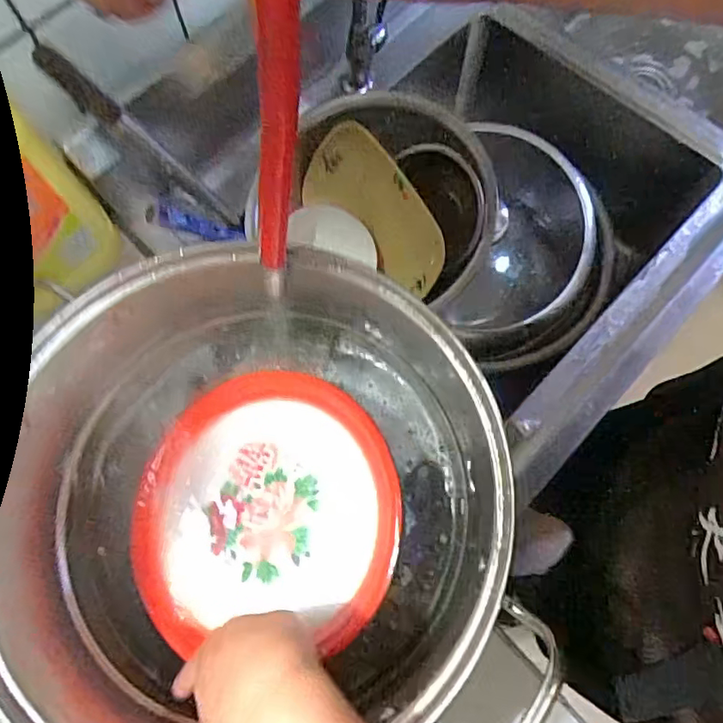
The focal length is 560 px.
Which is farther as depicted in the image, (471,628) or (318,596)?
(318,596)

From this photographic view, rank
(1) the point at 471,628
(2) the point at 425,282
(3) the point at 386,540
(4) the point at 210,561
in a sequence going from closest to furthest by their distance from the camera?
(1) the point at 471,628 → (3) the point at 386,540 → (4) the point at 210,561 → (2) the point at 425,282

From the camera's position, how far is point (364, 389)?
20.36 inches

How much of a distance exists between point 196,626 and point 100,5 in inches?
18.42

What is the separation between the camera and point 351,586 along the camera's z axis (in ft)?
1.404

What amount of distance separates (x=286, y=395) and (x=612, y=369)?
36.4 centimetres

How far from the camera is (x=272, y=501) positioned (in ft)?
1.570

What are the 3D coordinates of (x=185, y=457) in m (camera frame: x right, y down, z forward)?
(-0.161, 0.088, 0.509)

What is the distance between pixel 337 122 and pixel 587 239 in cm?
34.7

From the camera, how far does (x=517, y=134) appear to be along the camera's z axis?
2.385 feet

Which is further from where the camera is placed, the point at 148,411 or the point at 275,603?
the point at 148,411

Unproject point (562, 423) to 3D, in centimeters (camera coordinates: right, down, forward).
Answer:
(21.7, 6.7, 59.9)

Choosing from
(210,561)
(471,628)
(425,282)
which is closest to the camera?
(471,628)

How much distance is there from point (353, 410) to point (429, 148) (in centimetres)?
32.8

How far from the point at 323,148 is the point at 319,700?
1.942 feet

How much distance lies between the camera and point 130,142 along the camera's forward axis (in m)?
0.550

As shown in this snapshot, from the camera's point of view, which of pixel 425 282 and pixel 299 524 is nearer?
pixel 299 524

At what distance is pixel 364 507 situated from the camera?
1.460 feet

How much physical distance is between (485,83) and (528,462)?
59.3 cm

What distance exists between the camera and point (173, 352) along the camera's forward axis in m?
0.518

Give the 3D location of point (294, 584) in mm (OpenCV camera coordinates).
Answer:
(-54, 181, 451)

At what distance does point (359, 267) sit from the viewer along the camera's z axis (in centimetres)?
40.0

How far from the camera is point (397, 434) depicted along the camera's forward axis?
503 millimetres
